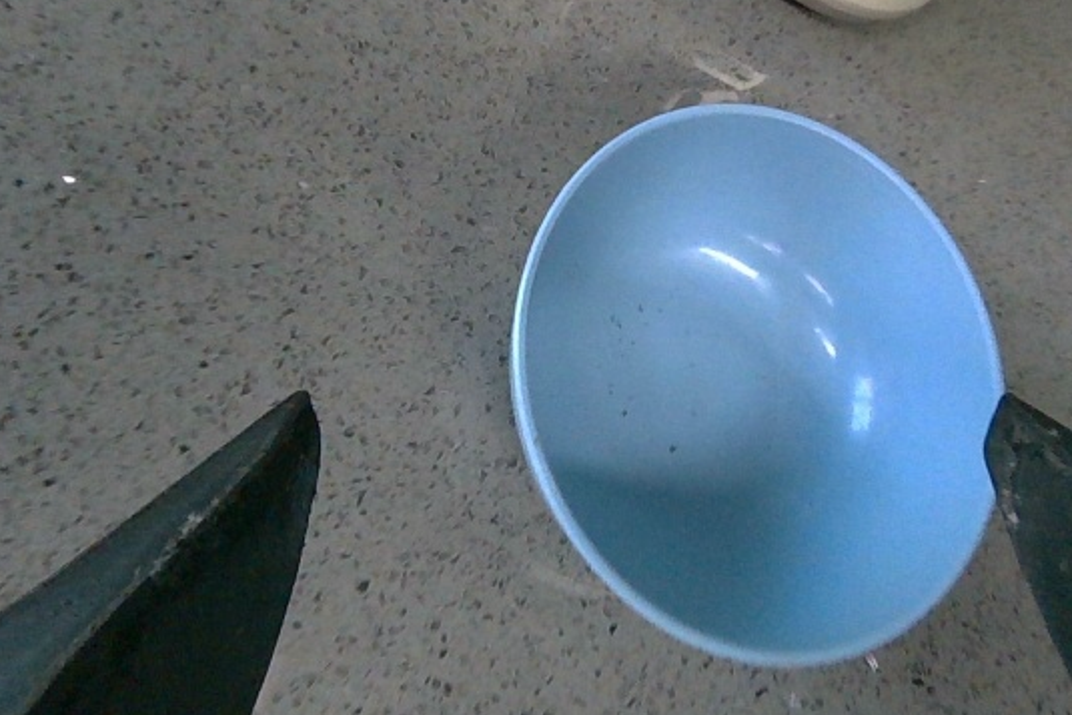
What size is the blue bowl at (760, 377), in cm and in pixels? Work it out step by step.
Real size ≈ 13.1 cm
Edges: (756, 109), (756, 661)
Apparent size = 661 - 109 = 552 px
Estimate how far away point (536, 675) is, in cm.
20.4
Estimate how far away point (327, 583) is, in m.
0.195
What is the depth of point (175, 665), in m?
0.070
